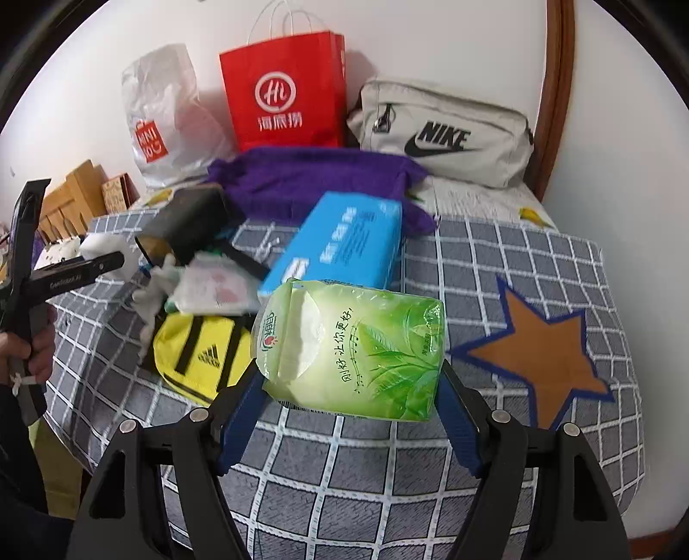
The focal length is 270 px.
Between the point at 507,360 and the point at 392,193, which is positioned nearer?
the point at 507,360

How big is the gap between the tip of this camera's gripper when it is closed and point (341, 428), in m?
0.075

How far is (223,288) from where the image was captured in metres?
0.219

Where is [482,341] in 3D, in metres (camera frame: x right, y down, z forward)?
(0.117, 0.043, 0.212)

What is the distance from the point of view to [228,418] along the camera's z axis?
68mm

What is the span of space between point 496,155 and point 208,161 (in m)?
0.577

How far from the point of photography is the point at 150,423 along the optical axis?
0.166 m

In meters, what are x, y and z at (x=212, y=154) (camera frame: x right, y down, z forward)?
(-0.296, -0.300, 0.459)

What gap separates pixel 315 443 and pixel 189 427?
126mm

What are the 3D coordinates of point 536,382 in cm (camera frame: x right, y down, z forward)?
(15.8, 7.6, 17.6)

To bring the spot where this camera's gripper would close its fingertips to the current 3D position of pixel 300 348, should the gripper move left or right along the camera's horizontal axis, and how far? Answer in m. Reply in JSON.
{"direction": "left", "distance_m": 0.021}

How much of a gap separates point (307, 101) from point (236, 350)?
0.453 metres

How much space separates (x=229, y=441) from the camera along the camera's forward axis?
64mm

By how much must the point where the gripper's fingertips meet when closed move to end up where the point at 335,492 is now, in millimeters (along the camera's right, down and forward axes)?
(-10, 91, 6)

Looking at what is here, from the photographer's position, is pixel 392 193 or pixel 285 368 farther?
pixel 392 193

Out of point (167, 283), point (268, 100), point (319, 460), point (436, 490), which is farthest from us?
point (268, 100)

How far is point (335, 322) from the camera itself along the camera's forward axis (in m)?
0.106

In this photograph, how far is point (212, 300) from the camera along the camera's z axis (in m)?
0.202

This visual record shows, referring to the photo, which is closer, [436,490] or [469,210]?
[436,490]

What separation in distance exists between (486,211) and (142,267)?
521 mm

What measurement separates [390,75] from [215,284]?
0.561 metres

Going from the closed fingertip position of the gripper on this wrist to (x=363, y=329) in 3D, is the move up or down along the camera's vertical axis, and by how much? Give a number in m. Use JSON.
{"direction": "up", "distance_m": 0.022}

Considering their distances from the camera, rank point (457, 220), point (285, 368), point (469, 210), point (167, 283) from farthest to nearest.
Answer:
1. point (469, 210)
2. point (457, 220)
3. point (167, 283)
4. point (285, 368)

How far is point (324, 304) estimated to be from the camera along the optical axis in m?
0.108

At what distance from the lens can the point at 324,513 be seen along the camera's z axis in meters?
0.125

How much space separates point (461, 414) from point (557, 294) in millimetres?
279

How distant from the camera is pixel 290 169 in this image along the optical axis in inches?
17.69
